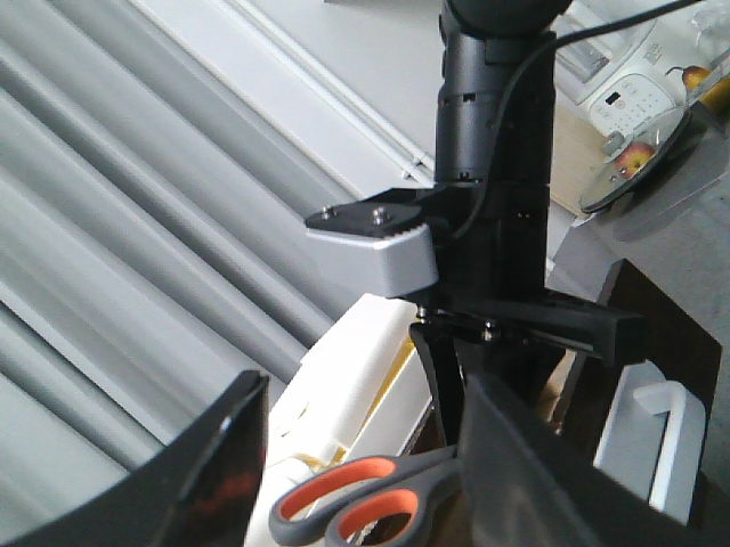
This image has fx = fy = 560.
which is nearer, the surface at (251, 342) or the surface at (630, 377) the surface at (630, 377)
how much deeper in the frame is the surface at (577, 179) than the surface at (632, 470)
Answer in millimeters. about 913 mm
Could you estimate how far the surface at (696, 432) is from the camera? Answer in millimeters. about 236 mm
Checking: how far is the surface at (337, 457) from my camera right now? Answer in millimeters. about 328 mm
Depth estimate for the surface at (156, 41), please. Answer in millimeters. about 1028 mm
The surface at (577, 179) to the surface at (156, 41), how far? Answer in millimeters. about 856 mm
